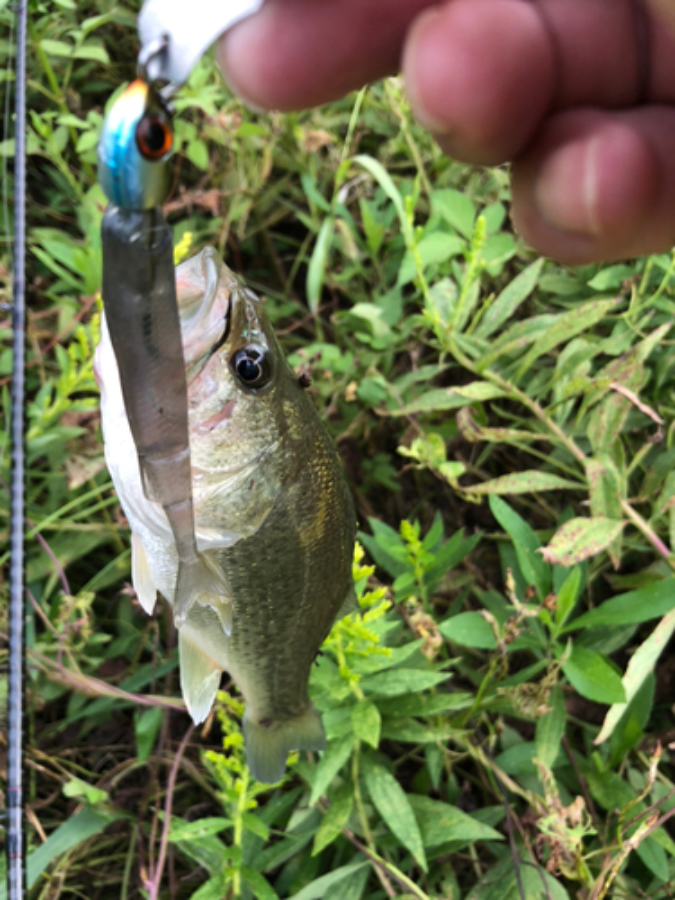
lens-to-blue lure body @ x=135, y=150 distance (cm) ... 18
the broad green leaf @ x=450, y=398 compared to the fishing lure, nearer ... fishing lure
further back: the surface at x=602, y=0 or the surface at x=114, y=152 ... surface at x=602, y=0
Euclidean the fishing lure @ x=148, y=321–the broad green leaf @ x=450, y=398 (cm) ... 25
lens-to-surface at x=49, y=213 distance (cm) ... 56
the surface at x=521, y=27 z-depth (cm) ... 25
straight-line distance the surface at x=602, y=0 to the blue lure body @ x=135, y=150 (cm) ... 15
